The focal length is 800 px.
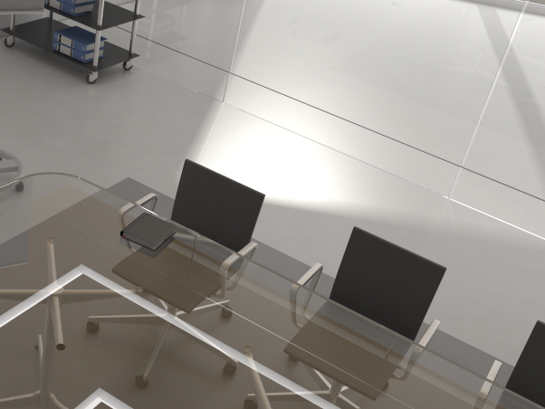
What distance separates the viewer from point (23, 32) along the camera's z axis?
6334mm

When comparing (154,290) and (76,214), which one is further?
(76,214)

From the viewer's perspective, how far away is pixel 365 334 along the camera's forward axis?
297 centimetres

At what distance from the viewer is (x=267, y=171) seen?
548 centimetres

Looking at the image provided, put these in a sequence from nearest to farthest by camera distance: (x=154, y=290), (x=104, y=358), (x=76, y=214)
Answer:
1. (x=104, y=358)
2. (x=154, y=290)
3. (x=76, y=214)

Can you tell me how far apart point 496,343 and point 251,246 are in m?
1.67

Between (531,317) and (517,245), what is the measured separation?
2.58 ft

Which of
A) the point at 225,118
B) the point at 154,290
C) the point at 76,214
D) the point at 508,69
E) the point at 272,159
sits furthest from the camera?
the point at 225,118

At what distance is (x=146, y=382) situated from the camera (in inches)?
98.8

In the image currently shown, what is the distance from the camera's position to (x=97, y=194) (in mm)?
3389

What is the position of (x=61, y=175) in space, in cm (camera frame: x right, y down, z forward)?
(-92, -13, 346)

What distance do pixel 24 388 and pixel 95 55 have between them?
158 inches

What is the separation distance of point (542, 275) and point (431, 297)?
1.97m

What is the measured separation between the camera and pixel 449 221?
17.8 ft

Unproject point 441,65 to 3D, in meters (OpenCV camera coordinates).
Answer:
(1.10, -0.91, 5.39)

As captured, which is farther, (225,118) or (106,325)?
(225,118)

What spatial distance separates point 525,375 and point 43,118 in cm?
362

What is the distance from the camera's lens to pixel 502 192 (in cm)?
550

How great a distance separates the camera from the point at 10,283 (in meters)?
2.77

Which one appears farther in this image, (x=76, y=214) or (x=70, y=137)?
(x=70, y=137)

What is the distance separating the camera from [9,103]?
552 centimetres

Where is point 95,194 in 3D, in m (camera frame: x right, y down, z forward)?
(-0.76, -0.04, 3.39)

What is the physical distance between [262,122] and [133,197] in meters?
1.64
